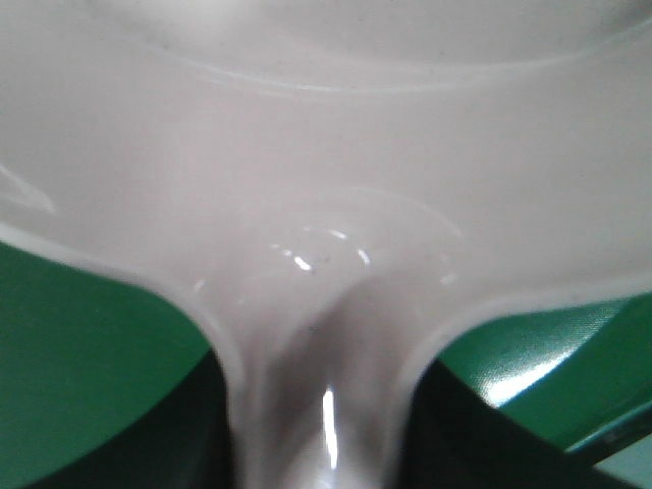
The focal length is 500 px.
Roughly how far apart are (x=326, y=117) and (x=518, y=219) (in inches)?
2.16

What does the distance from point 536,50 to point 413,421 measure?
85 millimetres

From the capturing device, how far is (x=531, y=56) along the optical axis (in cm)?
11.4

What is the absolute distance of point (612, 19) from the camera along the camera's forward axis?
4.31 inches

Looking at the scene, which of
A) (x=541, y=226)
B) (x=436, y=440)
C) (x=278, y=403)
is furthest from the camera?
(x=541, y=226)

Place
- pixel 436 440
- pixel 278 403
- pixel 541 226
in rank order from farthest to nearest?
pixel 541 226
pixel 278 403
pixel 436 440

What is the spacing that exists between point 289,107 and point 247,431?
3.16 inches

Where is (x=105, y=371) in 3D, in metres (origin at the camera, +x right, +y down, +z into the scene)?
(-0.096, 0.070, 0.236)

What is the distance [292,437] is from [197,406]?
0.085 ft

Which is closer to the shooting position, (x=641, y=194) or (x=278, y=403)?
(x=278, y=403)

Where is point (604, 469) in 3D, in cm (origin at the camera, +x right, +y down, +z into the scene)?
(11.1, 9.4, 19.0)

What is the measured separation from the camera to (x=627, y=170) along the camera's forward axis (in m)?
0.118

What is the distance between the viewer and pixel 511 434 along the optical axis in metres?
0.070

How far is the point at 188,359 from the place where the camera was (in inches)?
7.61

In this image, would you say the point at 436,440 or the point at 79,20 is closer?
the point at 436,440

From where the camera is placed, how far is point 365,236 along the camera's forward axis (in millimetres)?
118

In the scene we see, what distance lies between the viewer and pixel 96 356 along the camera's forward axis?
0.227m

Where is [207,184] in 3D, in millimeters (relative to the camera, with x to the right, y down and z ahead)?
(-25, -9, 121)

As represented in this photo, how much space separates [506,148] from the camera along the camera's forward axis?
5.11 inches

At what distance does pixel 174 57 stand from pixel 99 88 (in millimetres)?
19

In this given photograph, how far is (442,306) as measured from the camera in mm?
124

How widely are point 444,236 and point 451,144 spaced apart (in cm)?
2.6
